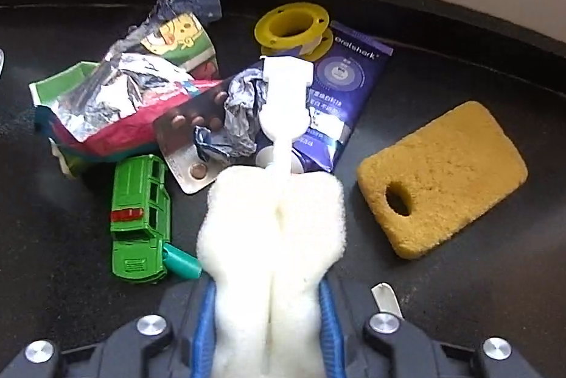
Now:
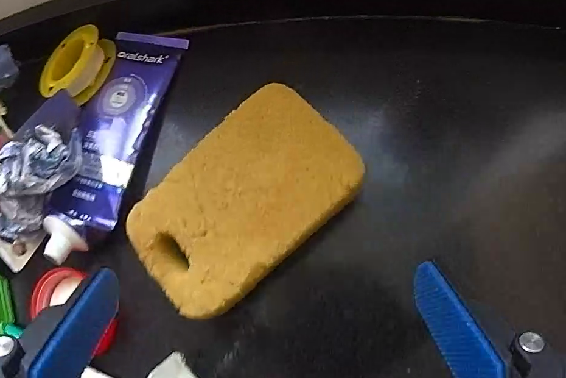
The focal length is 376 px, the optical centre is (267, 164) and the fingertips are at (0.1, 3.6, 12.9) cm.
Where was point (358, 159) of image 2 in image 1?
[525, 168]
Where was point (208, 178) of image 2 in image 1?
[436, 150]
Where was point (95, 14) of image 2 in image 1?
out of view
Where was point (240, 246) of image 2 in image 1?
[456, 203]
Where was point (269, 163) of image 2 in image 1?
[477, 152]
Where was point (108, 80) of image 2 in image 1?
[327, 56]
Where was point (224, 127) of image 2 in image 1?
[445, 120]
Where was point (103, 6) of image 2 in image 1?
out of view
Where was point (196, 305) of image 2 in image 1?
[417, 241]
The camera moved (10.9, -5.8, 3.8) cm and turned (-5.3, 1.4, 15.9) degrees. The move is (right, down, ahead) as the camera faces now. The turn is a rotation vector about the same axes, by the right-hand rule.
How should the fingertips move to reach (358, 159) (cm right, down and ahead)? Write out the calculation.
Match in image 1: (525, 168)
Lens distortion: too large to triangulate
Estimated depth: about 15.6 cm
Right of the camera = (x - centre x) * depth / focal length = (358 - 267) * 15.6 / 376 = 3.8 cm
Down from the camera = (y - centre y) * depth / focal length = (159 - 164) * 15.6 / 376 = -0.2 cm
From the fingertips = (right, down, depth) - fingertips = (3.8, -0.2, 15.6) - (0.1, 3.6, 12.9) = (3.7, -3.8, 2.7) cm
Would closing now pinch that exact spot? no
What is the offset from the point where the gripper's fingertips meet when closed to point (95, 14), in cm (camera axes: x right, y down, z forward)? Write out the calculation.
Match in image 1: out of view, so can't triangulate
Estimated depth: about 21.3 cm
Right of the camera: about -11.3 cm
Down from the camera: about -9.8 cm
From the fingertips = (right, down, depth) - fingertips = (-11.3, -9.8, 21.3) - (0.1, 3.6, 12.9) = (-11.4, -13.4, 8.4) cm
Would closing now pinch that exact spot? no
